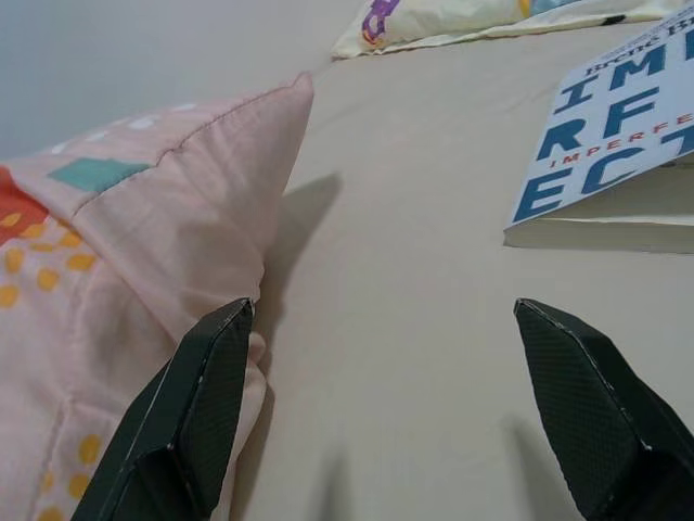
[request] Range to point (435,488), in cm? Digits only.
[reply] 18.2
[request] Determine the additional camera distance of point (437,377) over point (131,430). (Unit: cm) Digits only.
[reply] 15.1
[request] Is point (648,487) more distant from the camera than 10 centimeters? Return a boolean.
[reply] False
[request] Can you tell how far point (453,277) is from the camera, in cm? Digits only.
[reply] 26.5
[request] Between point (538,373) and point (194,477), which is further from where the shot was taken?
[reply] point (538,373)
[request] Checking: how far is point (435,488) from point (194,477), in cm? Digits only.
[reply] 14.2
